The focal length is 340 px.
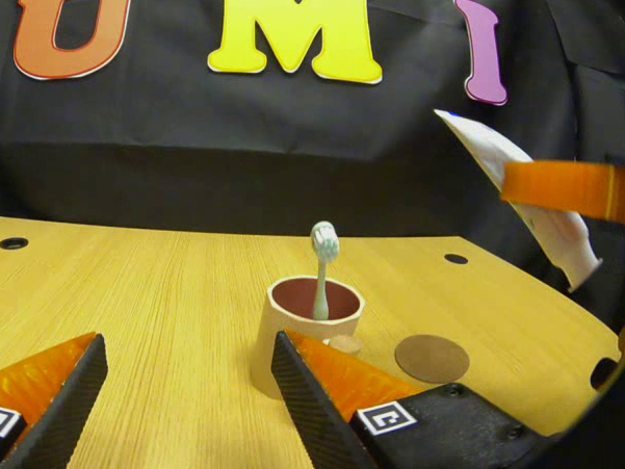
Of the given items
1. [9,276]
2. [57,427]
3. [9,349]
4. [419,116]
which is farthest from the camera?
[419,116]

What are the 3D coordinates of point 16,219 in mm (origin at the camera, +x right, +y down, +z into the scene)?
(-554, -20, 447)

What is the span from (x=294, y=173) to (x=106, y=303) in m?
0.409

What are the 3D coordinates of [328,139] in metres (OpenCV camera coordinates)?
(0.036, -0.193, 0.593)

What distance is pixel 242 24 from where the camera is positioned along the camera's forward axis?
1.636 ft

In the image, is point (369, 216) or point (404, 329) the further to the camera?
point (369, 216)

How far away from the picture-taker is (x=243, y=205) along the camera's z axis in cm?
59.6

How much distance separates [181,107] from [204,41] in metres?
0.157

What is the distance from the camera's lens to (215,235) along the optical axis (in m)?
0.579

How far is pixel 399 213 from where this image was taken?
2.292ft

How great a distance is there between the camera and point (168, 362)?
10.10 inches

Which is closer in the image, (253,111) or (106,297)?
(106,297)

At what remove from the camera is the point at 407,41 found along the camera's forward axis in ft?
1.949

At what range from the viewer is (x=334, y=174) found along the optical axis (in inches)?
24.40

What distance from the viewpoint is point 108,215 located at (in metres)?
0.530

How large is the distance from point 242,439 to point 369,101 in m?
0.626

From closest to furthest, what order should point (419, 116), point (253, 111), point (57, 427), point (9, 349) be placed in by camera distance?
point (57, 427)
point (9, 349)
point (253, 111)
point (419, 116)

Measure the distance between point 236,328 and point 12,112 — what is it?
61.0 cm

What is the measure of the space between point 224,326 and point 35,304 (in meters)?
0.212

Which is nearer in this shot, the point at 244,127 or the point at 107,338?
the point at 107,338

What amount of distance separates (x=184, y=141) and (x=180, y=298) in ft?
1.057

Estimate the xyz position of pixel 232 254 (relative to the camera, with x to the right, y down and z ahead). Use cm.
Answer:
(-12.5, 3.6, 51.3)

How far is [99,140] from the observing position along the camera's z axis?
472 mm
